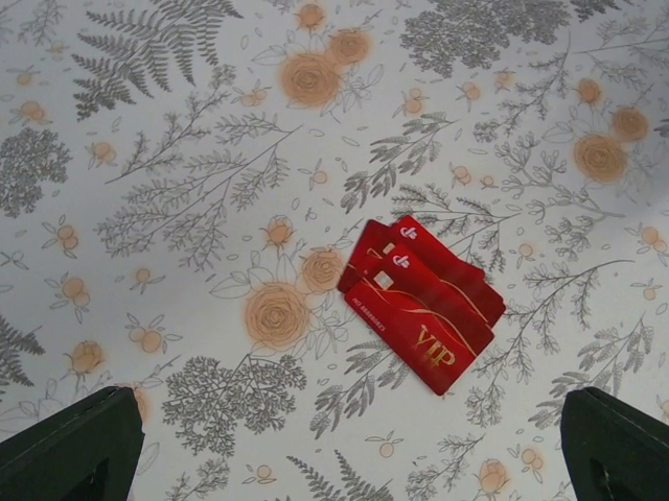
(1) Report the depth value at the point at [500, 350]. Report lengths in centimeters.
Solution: It's about 28.7 cm away.
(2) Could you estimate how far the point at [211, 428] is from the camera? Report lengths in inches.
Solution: Approximately 10.5 in.
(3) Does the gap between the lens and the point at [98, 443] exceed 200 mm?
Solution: No.
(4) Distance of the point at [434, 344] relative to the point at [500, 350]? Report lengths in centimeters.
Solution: approx 4.4 cm
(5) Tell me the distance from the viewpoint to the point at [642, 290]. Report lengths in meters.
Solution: It's about 0.302 m away.
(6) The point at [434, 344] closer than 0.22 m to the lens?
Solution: No.
